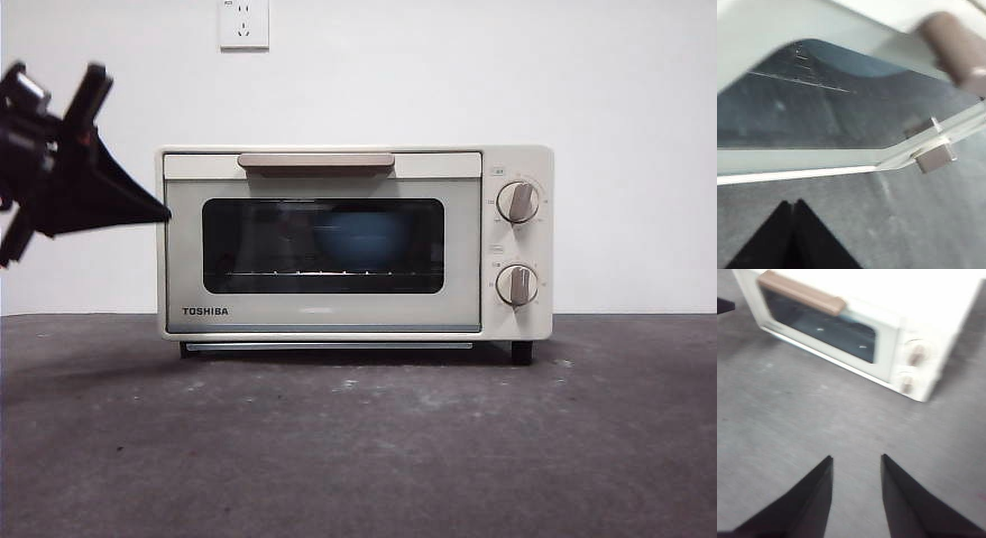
[request] The surface at column 982, row 246 and the surface at column 888, row 261: which is further from the camera?
[reply] The surface at column 982, row 246.
[request] what depth is the surface at column 874, row 17 at
Report lengths in millimetres.
[reply] 145 mm.
[request] From the camera's viewpoint, is the surface at column 779, row 30 closer in than the surface at column 959, row 84?
[reply] Yes.
